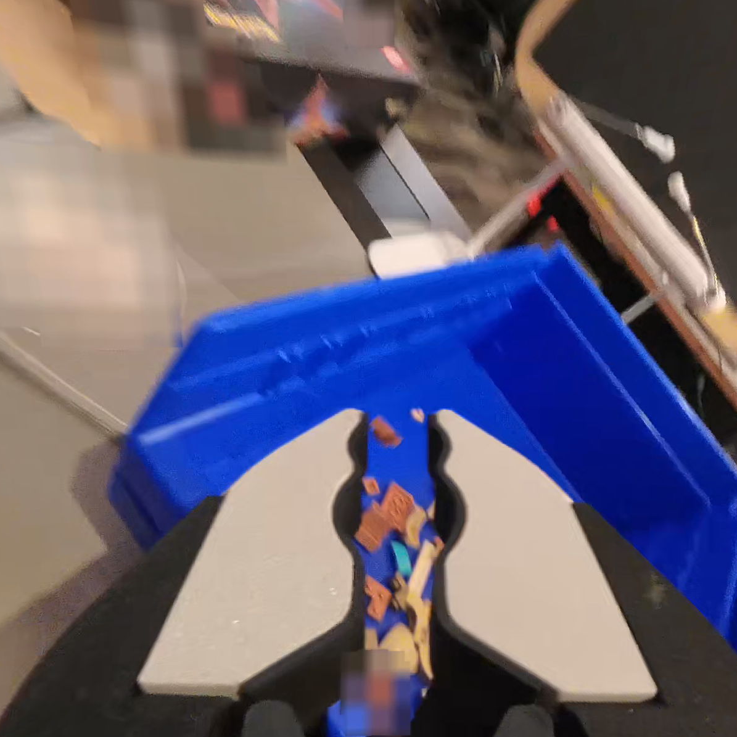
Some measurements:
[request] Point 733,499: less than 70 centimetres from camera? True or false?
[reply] True
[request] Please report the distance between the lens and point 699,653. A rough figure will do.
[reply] 6 centimetres
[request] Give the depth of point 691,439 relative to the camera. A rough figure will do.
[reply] 31 centimetres
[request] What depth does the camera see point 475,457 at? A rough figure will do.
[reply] 11 centimetres
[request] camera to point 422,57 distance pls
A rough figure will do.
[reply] 363 centimetres
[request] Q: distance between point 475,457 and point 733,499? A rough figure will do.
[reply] 30 centimetres
